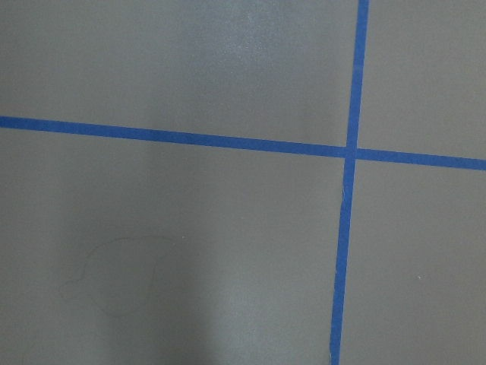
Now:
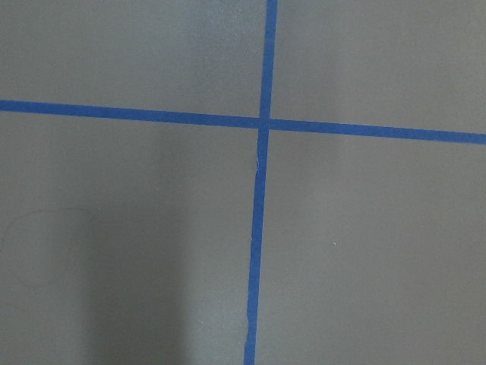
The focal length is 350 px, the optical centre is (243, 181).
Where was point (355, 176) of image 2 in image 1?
[441, 208]
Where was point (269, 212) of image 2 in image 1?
[354, 244]
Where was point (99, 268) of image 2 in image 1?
[181, 298]
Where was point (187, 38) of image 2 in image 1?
[274, 64]
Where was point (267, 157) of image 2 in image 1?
[353, 188]
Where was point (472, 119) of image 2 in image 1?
out of view
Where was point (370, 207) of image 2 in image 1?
[456, 240]
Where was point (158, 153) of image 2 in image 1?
[243, 181]
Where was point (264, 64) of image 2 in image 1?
[352, 92]
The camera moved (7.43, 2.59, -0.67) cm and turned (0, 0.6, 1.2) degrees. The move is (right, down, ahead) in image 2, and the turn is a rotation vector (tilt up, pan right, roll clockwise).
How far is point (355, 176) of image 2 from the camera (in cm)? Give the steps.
Match in image 1: (441, 208)
Lens distortion: small
Without the rotation = (441, 208) rotated by (0, -0.6, -1.2) degrees = (437, 204)
Parallax in x = 437 − 355 = 82 px
Pixels from centre = 437 − 243 = 194 px
Depth = (focal length × move right − pixels from centre × move ahead) ÷ parallax = (350 × 7.43 − 194 × (-0.67)) ÷ 82 = (2600.5 − (-129.98)) ÷ 82 = 2730.48 ÷ 82 = 33.3 cm
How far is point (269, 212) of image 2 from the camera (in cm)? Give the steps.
Match in image 1: (354, 244)
Lens distortion: small
Without the rotation = (354, 244) rotated by (0, -0.6, -1.2) degrees = (351, 242)
Parallax in x = 351 − 269 = 82 px
Pixels from centre = 351 − 243 = 108 px
Depth = (focal length × move right − pixels from centre × move ahead) ÷ parallax = (350 × 7.43 − 108 × (-0.67)) ÷ 82 = (2600.5 − (-72.36)) ÷ 82 = 2672.86 ÷ 82 = 32.6 cm
